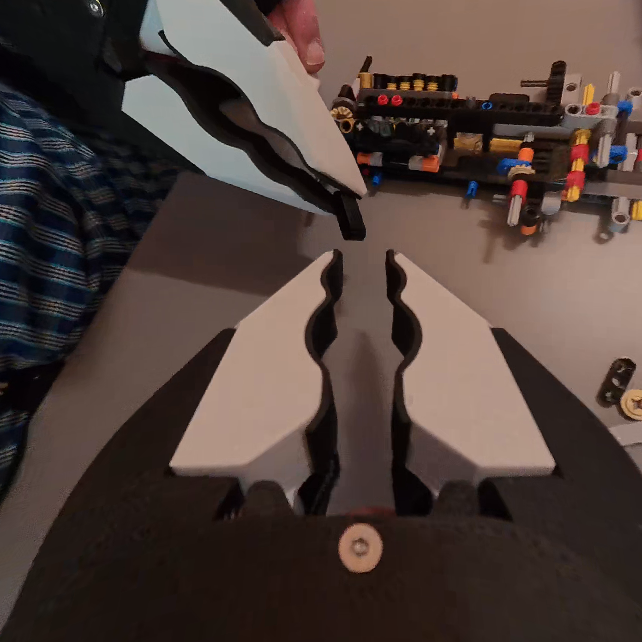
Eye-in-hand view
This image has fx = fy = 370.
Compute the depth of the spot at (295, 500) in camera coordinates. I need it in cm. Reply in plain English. 19.2 cm, roughly.
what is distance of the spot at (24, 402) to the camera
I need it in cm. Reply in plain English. Close to 25.9 cm.
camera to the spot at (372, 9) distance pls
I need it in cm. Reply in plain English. The camera is 25.8 cm from the spot at (372, 9).
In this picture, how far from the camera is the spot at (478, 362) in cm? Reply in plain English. Roughly 8.1 cm from the viewpoint.
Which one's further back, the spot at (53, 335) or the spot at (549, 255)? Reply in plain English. Probably the spot at (53, 335).
